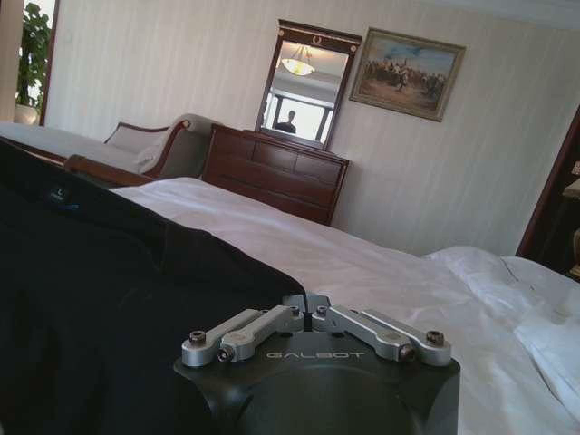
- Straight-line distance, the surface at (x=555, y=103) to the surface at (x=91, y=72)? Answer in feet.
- Close to 13.9ft.
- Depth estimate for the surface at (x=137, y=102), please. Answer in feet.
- About 11.6ft from the camera.
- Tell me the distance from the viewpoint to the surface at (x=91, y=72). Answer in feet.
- Close to 11.8ft.
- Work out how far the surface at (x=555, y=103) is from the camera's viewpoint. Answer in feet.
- Roughly 9.1ft from the viewpoint.
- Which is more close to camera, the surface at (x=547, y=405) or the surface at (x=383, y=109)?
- The nearer one is the surface at (x=547, y=405).
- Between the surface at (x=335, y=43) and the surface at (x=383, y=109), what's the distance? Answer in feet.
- I get 2.3ft.
